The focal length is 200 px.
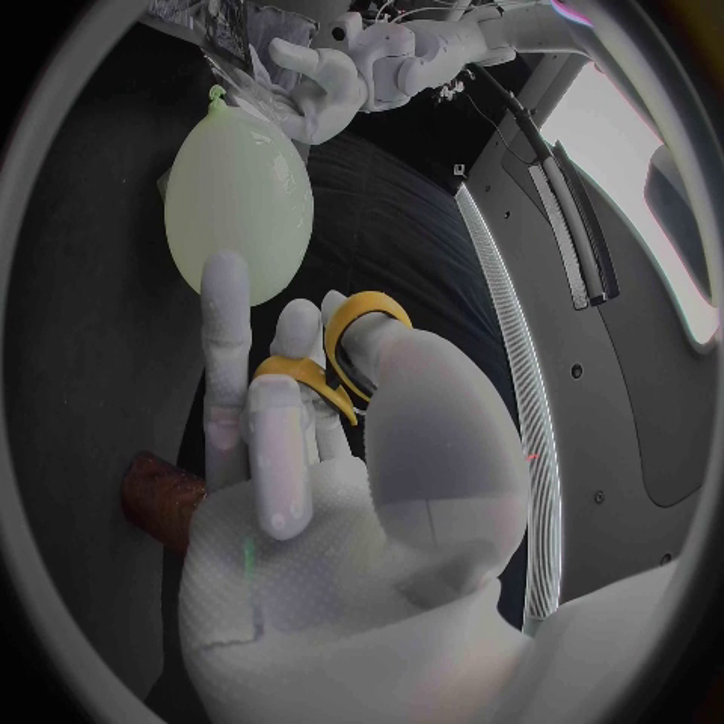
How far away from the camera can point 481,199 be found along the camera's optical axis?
178.4cm

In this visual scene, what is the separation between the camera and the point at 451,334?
121.1cm

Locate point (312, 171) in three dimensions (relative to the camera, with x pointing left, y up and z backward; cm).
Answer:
(32.8, 113.9, -125.1)

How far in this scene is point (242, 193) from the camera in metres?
0.118

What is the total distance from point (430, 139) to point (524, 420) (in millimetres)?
2583

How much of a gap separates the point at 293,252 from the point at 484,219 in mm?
2409

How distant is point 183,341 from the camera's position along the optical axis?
0.240 meters

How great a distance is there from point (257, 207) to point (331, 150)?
6.639 feet

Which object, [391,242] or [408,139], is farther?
[408,139]

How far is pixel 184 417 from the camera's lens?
0.270m

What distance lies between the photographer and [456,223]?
1.899 m

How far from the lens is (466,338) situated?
4.144 feet

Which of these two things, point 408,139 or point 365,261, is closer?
point 365,261

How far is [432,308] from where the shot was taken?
3.989ft

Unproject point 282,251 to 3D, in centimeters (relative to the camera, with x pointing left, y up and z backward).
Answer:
(6.6, 7.8, -16.4)

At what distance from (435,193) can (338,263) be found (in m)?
1.827

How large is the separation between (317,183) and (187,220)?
1439 millimetres

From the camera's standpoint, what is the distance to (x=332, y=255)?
3.348 feet

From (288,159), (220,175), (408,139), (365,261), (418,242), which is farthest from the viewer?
(408,139)

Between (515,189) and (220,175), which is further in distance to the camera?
(515,189)

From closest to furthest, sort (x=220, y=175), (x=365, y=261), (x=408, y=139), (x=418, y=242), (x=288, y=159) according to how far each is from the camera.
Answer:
(x=220, y=175) < (x=288, y=159) < (x=365, y=261) < (x=418, y=242) < (x=408, y=139)

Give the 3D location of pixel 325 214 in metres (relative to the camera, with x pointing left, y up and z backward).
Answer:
(0.194, 0.716, -1.115)

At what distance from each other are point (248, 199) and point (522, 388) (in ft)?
5.562
